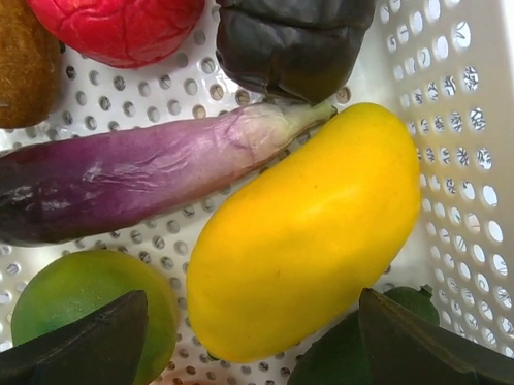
In the camera image, which side of the basket at (460, 66) is the gripper on: left or right?
left
moving the gripper 2.2 cm forward: do the fingertips end up past the basket at (460, 66)? True or false?
false
